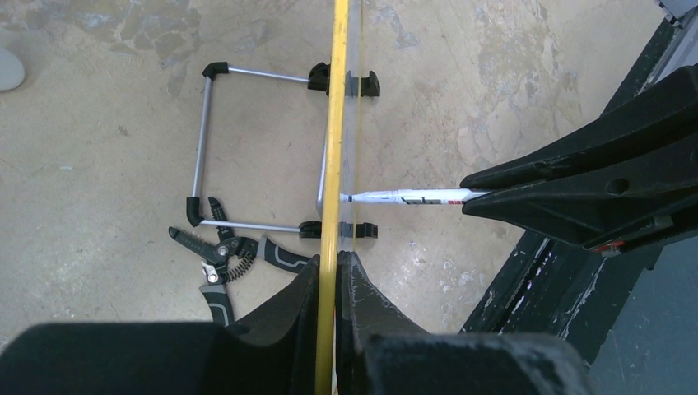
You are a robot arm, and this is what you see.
Compute the depth of the point at (314, 91) in camera coordinates. approx. 36.1 cm
Compute the depth of the point at (486, 113) in camera coordinates. approx. 40.9 cm
Compute the depth of the point at (533, 313) in camera coordinates. approx. 38.3 cm
Compute the depth of the point at (449, 330) in camera coordinates. approx. 36.0 cm
Compute the depth of the point at (524, 93) in camera coordinates. approx. 42.7 cm
